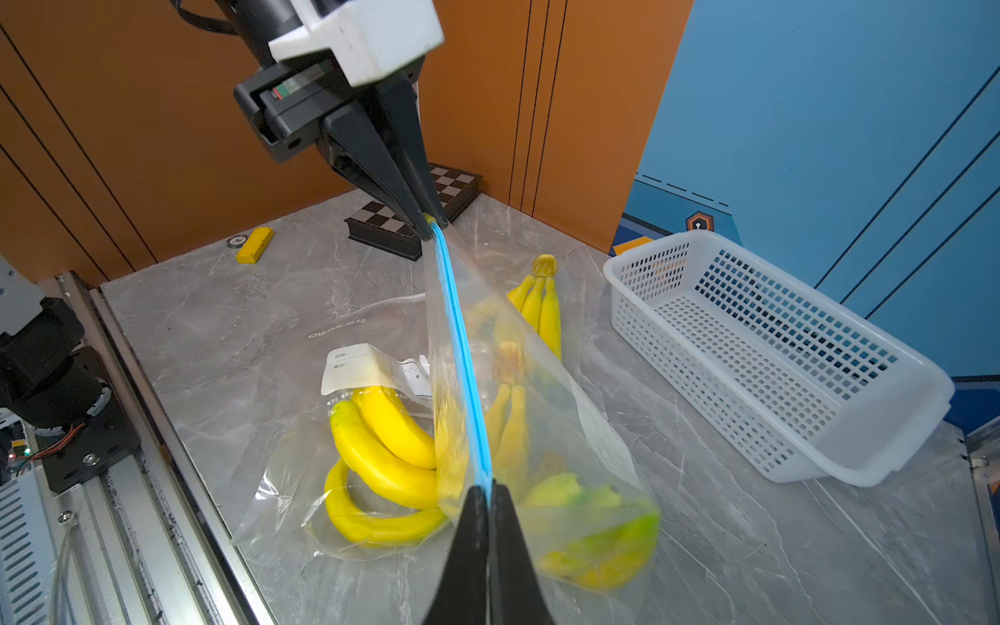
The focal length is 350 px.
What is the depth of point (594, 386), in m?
0.495
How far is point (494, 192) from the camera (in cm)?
89.6
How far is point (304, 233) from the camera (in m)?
0.712
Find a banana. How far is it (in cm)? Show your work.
Pixel: (404, 483)
Endpoints: (330, 419), (435, 507)
Apparent span = √((435 - 330)² + (507 - 419)²) = 137 px
Physical span ≈ 12.6 cm
Distance from the camera = focal length · physical span / apparent span = 350 · 12.6 / 137 = 32.2 cm
